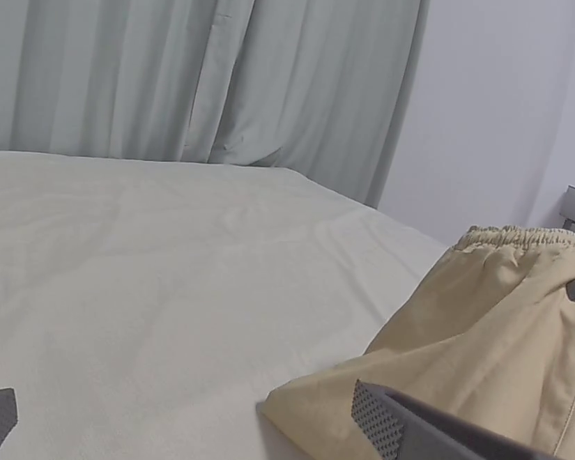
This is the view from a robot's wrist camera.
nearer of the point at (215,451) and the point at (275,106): the point at (215,451)
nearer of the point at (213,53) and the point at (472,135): the point at (213,53)
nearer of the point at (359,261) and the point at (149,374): the point at (149,374)
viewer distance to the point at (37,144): 910 mm
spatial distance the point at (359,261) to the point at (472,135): 1569 mm
